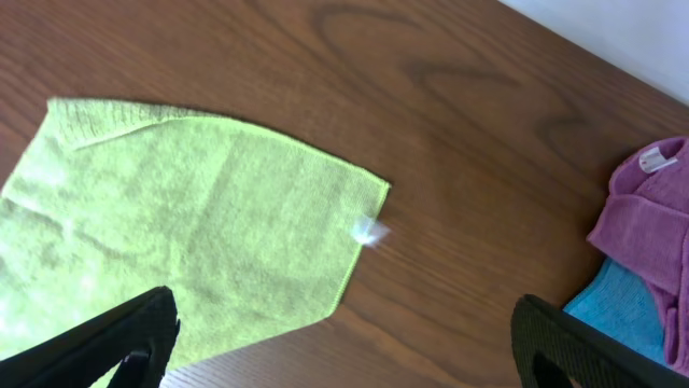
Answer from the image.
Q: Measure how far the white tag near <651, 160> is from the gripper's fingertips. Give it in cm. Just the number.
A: 37.1
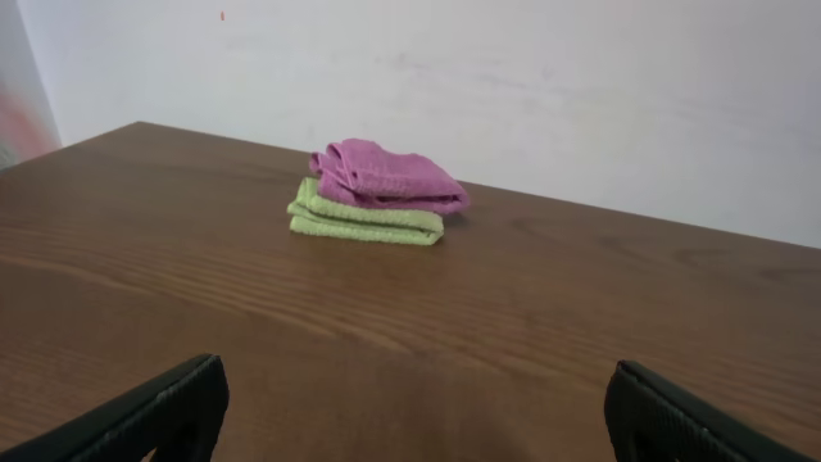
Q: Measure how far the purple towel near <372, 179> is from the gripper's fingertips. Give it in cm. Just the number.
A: 33.9
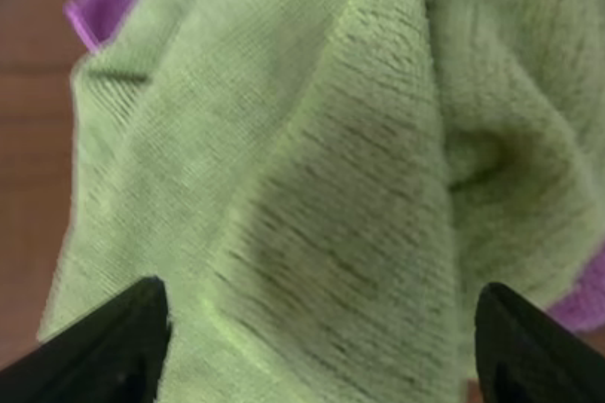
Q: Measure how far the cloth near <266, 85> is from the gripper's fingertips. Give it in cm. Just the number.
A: 6.3
